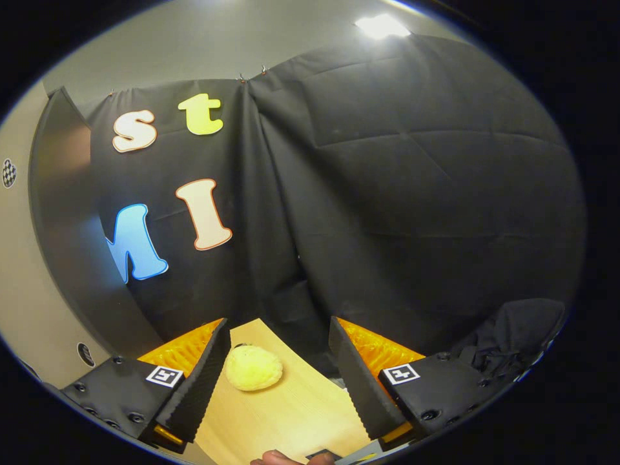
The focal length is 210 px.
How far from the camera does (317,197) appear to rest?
79.5cm

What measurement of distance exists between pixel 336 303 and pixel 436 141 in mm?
830

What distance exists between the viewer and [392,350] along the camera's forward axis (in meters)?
0.096

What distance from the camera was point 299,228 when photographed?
85.6 centimetres

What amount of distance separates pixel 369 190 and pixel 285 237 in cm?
43.6

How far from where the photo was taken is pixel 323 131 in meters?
0.692

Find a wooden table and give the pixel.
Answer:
(289, 413)

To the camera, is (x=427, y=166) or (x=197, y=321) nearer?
(x=427, y=166)

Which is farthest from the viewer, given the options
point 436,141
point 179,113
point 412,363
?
point 179,113

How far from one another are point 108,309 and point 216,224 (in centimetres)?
58.3

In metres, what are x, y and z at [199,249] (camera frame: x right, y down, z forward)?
(-0.435, 0.077, 0.731)

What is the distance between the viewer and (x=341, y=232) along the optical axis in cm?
79.4

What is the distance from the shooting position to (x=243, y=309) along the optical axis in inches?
34.22

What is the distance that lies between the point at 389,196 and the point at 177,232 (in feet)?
2.586

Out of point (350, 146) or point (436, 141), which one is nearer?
point (436, 141)

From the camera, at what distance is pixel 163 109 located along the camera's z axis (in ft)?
1.863

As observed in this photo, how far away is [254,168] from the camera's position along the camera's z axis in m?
0.842

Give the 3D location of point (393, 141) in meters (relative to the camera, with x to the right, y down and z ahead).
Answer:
(0.287, -0.337, 0.581)
